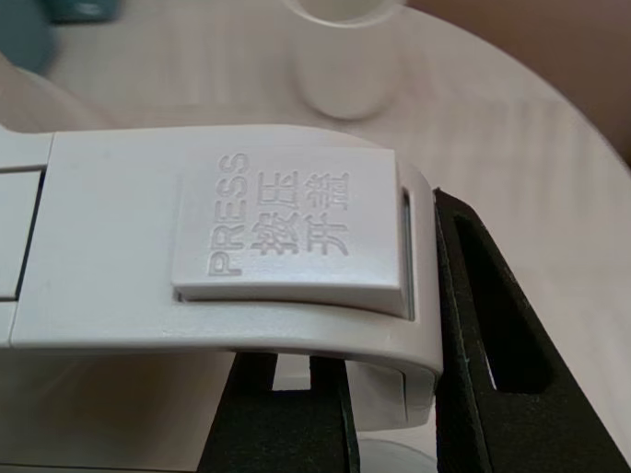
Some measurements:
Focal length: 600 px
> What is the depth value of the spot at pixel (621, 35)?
58.0 centimetres.
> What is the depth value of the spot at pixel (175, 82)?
47.3 centimetres.
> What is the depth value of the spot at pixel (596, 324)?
35.7 centimetres.
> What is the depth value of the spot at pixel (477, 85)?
44.6 centimetres.
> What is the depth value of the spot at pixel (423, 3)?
54.9 centimetres.
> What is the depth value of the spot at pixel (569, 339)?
35.4 centimetres.
